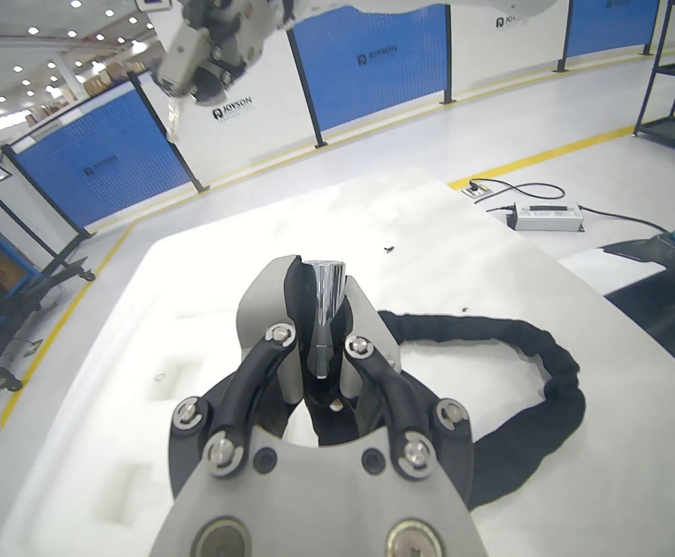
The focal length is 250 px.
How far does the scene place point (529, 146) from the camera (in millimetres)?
1550

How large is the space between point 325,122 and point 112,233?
8.504 feet

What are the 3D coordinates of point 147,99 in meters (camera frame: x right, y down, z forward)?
(-1.579, -1.654, 2.142)

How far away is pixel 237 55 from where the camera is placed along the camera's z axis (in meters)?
0.22

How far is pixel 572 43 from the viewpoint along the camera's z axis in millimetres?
2309

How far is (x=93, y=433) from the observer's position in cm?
20.6

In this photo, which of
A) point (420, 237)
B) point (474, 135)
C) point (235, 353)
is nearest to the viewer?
point (235, 353)

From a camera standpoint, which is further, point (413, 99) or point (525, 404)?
point (413, 99)

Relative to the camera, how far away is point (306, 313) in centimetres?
10.3

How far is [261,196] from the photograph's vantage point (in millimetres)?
2201

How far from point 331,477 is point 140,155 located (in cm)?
327.2

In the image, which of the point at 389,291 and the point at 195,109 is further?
the point at 195,109

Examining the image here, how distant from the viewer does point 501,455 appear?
0.482 ft

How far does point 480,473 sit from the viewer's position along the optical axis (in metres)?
0.14

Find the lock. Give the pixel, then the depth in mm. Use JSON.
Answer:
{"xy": [328, 296], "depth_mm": 103}

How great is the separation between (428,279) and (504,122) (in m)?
2.44

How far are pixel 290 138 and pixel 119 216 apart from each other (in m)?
2.14

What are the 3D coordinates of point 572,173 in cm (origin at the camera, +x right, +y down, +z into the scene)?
(133.4, -58.2, 124.8)
